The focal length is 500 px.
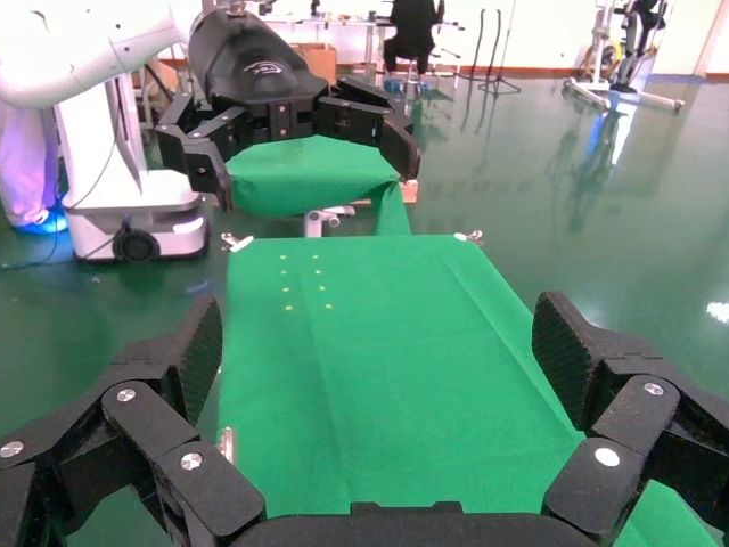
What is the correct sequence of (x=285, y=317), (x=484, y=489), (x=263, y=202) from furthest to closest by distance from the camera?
(x=263, y=202), (x=285, y=317), (x=484, y=489)

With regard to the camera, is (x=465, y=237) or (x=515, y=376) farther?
(x=465, y=237)

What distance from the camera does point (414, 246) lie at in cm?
109.4

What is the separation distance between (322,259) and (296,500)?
0.548 metres

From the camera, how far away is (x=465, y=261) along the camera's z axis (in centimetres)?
104.8

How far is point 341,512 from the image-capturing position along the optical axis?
0.566 meters

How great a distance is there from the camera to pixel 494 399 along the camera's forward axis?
2.379 ft

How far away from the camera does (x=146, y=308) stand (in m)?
1.597

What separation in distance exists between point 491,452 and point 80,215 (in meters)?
1.612

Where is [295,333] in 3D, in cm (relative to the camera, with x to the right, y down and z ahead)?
(-11.7, 10.1, 83.0)

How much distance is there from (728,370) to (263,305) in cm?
147.8

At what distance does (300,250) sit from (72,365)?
2.686 feet

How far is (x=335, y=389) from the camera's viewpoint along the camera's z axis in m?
0.729

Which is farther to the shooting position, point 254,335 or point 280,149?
point 280,149

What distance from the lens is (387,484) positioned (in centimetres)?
60.3

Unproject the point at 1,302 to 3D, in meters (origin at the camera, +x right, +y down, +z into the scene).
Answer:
(-1.220, 0.098, 1.611)

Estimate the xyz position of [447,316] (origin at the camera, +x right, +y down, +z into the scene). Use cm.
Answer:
(14.5, 7.6, 88.5)

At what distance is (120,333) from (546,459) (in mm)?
1297

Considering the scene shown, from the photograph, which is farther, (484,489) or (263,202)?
(263,202)

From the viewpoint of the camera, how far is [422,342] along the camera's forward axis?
2.701ft

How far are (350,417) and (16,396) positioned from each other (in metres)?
1.085

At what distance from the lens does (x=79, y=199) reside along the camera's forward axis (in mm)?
1684

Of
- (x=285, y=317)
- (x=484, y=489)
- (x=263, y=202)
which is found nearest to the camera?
(x=484, y=489)
